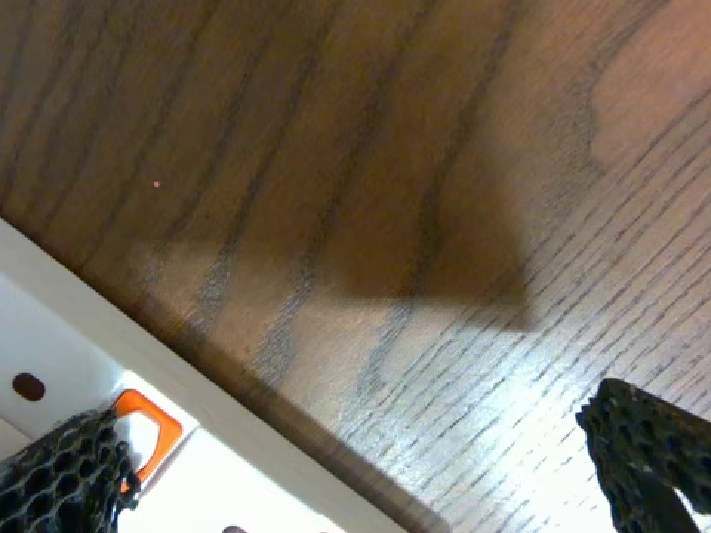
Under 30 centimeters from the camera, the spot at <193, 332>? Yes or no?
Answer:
yes
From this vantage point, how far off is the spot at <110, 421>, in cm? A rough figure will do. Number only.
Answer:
9
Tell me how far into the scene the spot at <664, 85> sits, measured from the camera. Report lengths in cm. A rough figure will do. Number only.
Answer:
10
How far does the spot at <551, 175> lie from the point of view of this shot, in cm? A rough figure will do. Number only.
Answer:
11
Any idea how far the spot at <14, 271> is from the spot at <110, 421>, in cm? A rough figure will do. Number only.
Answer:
4
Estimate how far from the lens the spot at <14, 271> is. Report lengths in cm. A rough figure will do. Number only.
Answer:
10
